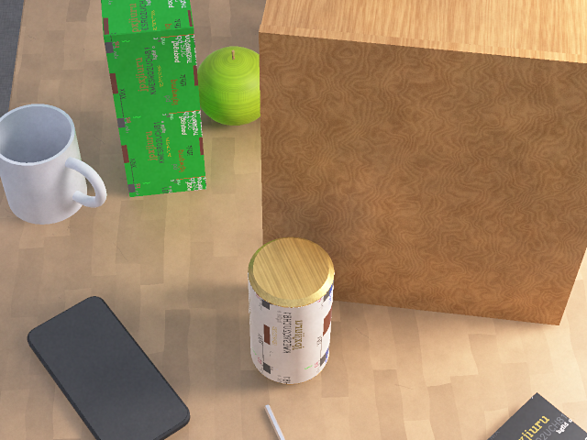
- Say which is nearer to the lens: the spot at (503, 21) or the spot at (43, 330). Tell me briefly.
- The nearer one is the spot at (503, 21).
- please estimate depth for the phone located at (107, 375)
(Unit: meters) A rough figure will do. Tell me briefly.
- 0.93 m, roughly.
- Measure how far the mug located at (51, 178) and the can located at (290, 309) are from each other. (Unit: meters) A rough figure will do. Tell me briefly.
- About 0.28 m apart.
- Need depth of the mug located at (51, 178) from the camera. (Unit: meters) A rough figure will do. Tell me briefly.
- Estimated at 0.99 m.
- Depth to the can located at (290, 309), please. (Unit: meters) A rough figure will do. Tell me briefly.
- 0.84 m or so.
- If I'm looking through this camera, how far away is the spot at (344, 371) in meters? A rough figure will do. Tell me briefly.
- Its depth is about 0.94 m.
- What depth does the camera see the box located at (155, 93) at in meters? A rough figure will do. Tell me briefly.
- 0.96 m.
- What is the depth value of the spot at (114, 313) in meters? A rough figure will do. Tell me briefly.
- Approximately 0.97 m.
